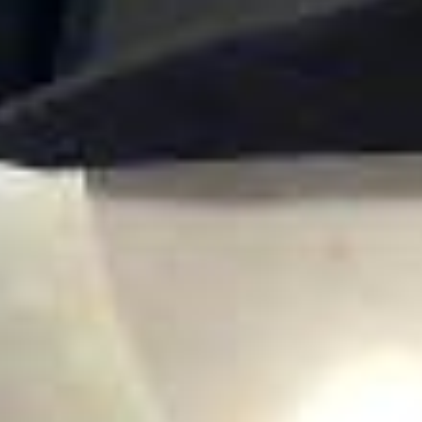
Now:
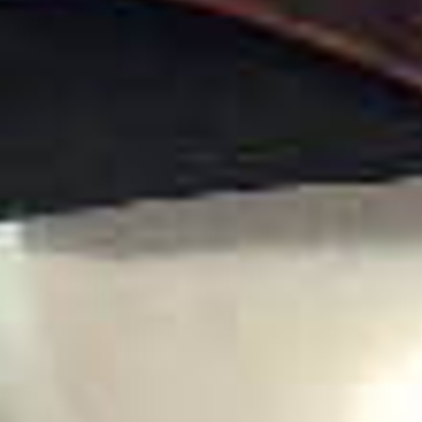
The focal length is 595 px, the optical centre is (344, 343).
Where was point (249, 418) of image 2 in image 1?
[313, 348]
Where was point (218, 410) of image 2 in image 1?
[281, 344]
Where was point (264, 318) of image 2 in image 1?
[339, 267]
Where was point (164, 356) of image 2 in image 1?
[226, 302]
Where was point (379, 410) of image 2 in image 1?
out of view
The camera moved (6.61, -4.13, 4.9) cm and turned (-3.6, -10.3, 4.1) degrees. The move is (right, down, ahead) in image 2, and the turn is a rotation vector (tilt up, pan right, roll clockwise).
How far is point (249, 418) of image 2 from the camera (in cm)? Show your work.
In image 1: (313, 348)
Lens distortion: small
Without the rotation = (313, 348) rotated by (3.6, 10.3, -4.1) degrees = (419, 309)
Parallax in x = 419 − 249 = 170 px
Pixels from centre = 419 − 344 = 75 px
Depth = (focal length × move right − pixels from centre × move ahead) ÷ parallax = (595 × 6.61 − 75 × 4.9) ÷ 170 = (3932.95 − 367.5) ÷ 170 = 3565.45 ÷ 170 = 21.0 cm
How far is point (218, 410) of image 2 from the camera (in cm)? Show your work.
In image 1: (281, 344)
Lens distortion: small
Without the rotation = (281, 344) rotated by (3.6, 10.3, -4.1) degrees = (387, 307)
Parallax in x = 387 − 218 = 169 px
Pixels from centre = 387 − 344 = 43 px
Depth = (focal length × move right − pixels from centre × move ahead) ÷ parallax = (595 × 6.61 − 43 × 4.9) ÷ 169 = (3932.95 − 210.7) ÷ 169 = 3722.25 ÷ 169 = 22.0 cm
